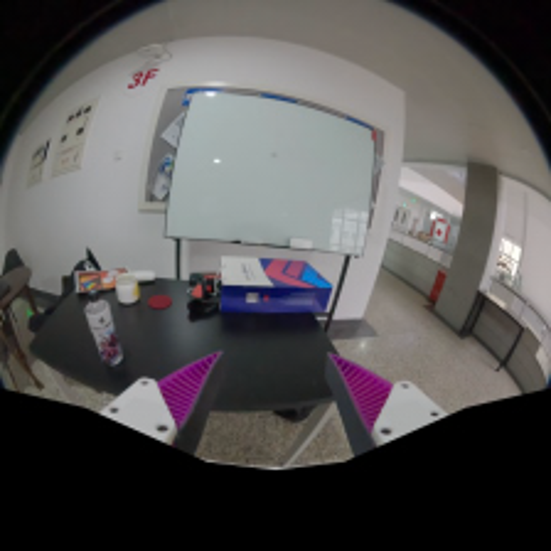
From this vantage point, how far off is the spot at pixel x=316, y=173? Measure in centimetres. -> 112.9
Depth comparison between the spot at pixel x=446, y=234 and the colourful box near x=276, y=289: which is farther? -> spot at pixel x=446, y=234
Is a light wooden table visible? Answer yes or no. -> No
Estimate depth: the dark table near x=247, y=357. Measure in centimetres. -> 53.4
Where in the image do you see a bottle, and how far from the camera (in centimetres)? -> x=104, y=330, 33.9 cm
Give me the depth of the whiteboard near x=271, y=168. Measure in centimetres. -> 107.3
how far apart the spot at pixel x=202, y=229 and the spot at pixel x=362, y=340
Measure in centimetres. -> 179.3
